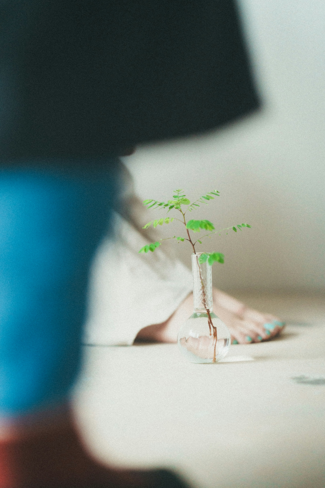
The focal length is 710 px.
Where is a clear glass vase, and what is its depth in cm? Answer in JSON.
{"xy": [203, 321], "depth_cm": 103.6}
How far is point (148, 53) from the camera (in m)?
1.55
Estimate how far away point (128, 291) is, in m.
1.26
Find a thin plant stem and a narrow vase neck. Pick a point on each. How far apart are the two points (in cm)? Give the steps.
Thin plant stem: at (204, 293), depth ≈ 103.2 cm
Narrow vase neck: at (201, 285), depth ≈ 102.8 cm
Offset across the image ≈ 1.2 cm
Depth offset = 103.2 − 102.8 = 0.4 cm
Straight-line distance = √(offset across the image² + depth offset²) = √(1.2² + 0.4²) = 1.3 cm
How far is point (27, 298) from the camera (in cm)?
128.4
